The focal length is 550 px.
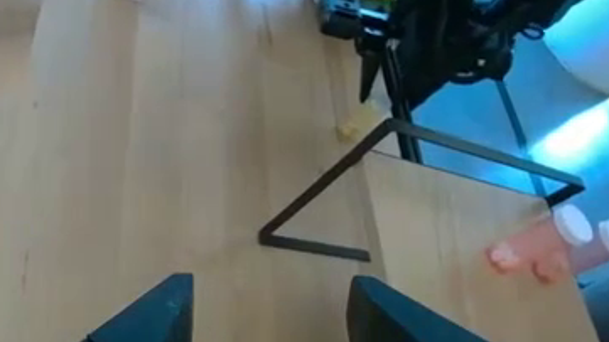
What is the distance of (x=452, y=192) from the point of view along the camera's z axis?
45.9cm

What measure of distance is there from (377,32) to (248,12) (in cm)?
19.5

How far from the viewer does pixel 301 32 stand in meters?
0.71

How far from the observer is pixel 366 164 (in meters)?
0.41

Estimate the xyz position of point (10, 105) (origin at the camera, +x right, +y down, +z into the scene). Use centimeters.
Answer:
(-24.1, -5.5, 42.3)

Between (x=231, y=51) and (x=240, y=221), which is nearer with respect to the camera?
(x=240, y=221)

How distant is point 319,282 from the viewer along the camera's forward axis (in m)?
0.53

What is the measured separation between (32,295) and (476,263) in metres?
0.33

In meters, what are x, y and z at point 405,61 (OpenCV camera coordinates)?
(0.090, -0.100, 0.532)

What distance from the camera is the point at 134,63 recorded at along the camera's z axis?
1.717 ft

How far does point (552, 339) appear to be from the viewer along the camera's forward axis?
42.1 centimetres

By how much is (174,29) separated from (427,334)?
0.55 m

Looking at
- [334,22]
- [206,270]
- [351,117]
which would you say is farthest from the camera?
[351,117]

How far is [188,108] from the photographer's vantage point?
531mm

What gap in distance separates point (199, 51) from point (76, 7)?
0.13 m

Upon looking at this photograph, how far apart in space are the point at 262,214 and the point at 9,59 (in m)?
0.26

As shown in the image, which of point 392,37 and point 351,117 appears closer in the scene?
point 392,37

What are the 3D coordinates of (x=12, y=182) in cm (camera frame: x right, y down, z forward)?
(-22.3, 0.8, 39.1)

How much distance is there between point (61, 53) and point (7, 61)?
51mm

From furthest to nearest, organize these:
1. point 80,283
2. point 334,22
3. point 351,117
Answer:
1. point 351,117
2. point 334,22
3. point 80,283

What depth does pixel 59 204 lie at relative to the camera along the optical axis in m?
0.41

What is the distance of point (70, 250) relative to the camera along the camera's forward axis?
0.40 meters

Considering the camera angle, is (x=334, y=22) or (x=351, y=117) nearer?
(x=334, y=22)
